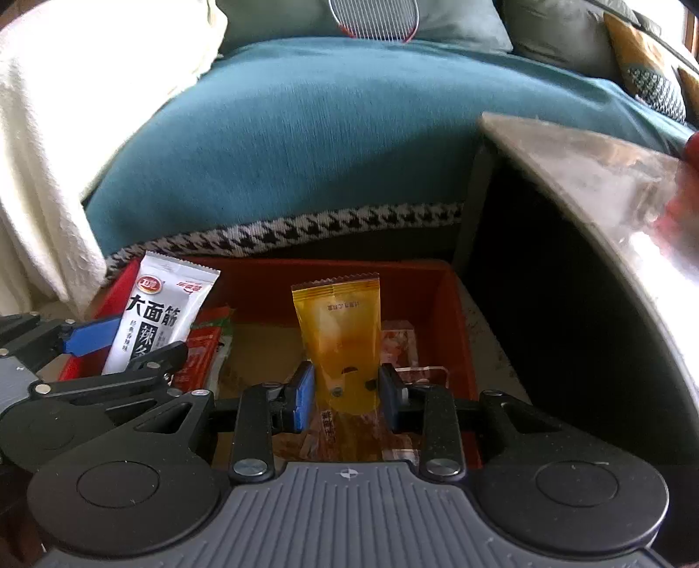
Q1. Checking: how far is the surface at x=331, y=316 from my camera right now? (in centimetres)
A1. 14.4 centimetres

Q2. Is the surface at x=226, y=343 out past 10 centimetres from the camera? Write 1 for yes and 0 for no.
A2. 1

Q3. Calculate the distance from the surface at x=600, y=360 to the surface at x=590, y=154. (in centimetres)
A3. 16.3 centimetres

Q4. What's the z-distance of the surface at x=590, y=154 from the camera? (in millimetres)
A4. 188 millimetres

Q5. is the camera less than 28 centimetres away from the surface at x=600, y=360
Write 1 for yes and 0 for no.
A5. 1

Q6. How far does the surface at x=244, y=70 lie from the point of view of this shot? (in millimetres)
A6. 354 millimetres

